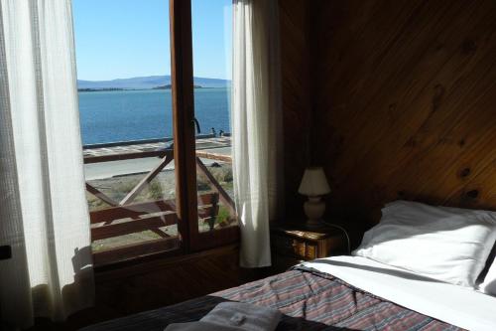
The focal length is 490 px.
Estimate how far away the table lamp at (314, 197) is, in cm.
316.8
